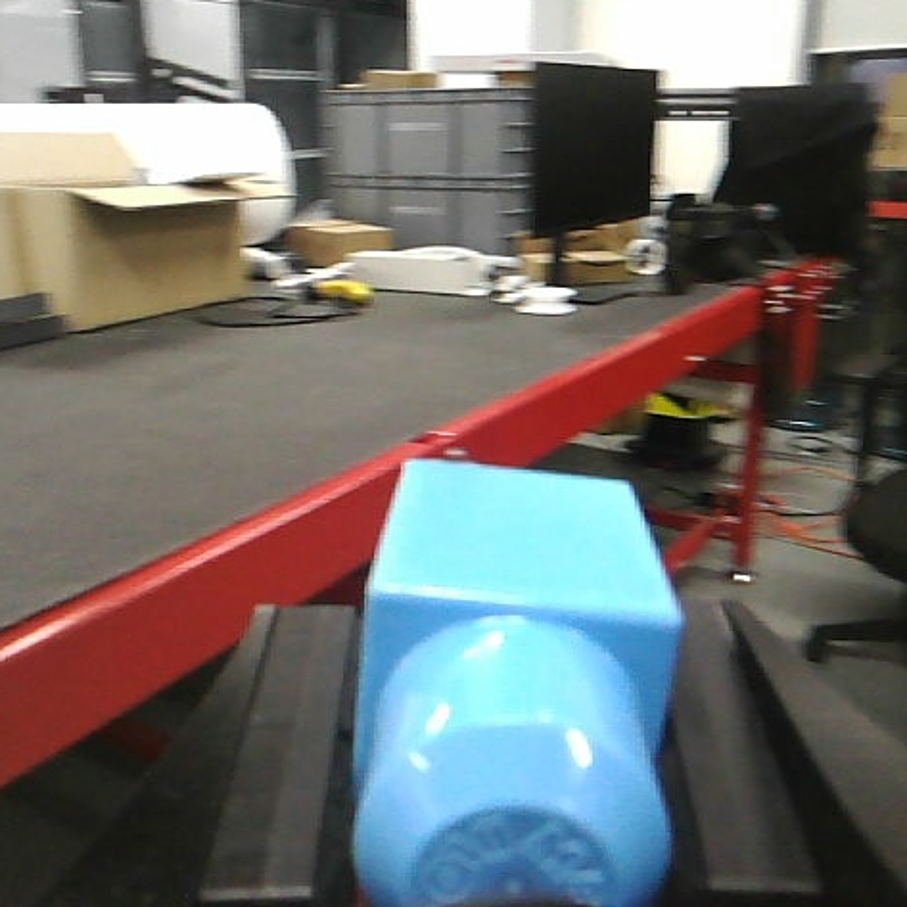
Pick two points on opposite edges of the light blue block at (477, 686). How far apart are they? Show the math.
Actual size: about 3.0 cm
Endpoints: (357, 680), (671, 696)
Size in the image = sqrt((671 - 357)^2 + (696 - 680)^2) = 314 px
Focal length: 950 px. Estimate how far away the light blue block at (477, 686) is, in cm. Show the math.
Distance from the camera = focal length * actual size / size in the image = 950 * 3.0 / 314 = 9.1 cm
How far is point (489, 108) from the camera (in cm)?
230.3
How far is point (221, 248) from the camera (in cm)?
190.4
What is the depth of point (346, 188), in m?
2.548
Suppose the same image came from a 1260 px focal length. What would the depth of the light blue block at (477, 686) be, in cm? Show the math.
Distance from the camera = focal length * actual size / size in the image = 1260 * 3.0 / 314 = 12.0 cm
